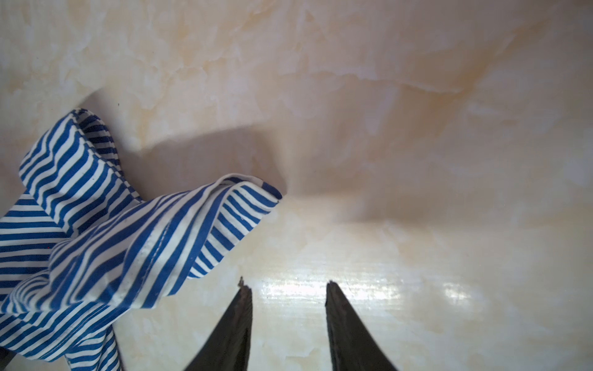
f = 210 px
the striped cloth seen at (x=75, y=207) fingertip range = 7.4 in
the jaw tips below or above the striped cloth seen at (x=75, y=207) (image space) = below
